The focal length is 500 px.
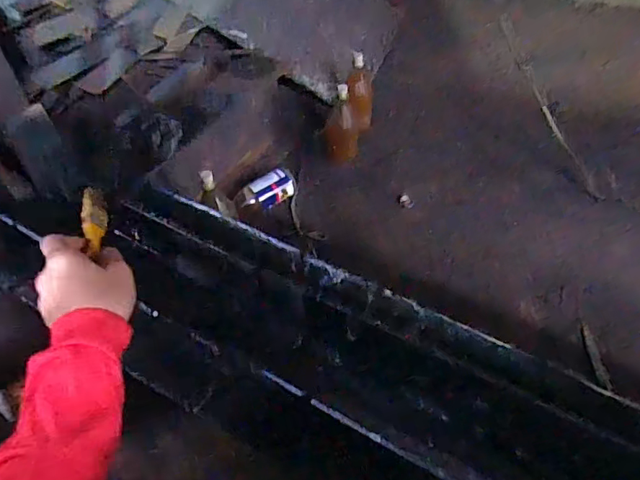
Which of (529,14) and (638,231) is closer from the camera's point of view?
(638,231)

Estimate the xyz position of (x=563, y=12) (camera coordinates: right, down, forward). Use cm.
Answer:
(76.2, -71.0, 157.5)

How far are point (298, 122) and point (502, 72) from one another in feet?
1.943

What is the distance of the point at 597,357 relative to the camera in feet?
2.645

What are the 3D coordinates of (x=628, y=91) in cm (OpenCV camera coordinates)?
(80.8, -38.9, 132.2)

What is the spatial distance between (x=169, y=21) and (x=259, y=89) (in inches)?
10.17

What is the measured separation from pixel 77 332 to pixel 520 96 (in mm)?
1219

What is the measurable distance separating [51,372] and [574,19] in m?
1.682

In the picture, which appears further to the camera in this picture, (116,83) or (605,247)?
(116,83)

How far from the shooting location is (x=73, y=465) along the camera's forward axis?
0.327 m

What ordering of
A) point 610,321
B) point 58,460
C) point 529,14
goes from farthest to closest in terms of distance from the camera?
point 529,14
point 610,321
point 58,460

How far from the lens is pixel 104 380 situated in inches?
14.52

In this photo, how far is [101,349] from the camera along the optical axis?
14.90 inches

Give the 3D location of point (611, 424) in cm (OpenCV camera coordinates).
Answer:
(26.2, 16.6, 45.2)

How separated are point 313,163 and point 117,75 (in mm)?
462

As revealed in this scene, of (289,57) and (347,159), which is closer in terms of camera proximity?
(347,159)

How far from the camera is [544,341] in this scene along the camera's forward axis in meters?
0.837

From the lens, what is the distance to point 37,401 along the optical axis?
350 millimetres

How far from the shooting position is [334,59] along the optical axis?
4.267 ft

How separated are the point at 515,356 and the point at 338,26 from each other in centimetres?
113.3

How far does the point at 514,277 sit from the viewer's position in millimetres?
891

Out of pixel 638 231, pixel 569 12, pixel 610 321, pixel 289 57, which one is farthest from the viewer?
pixel 569 12

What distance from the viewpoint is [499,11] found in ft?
6.235
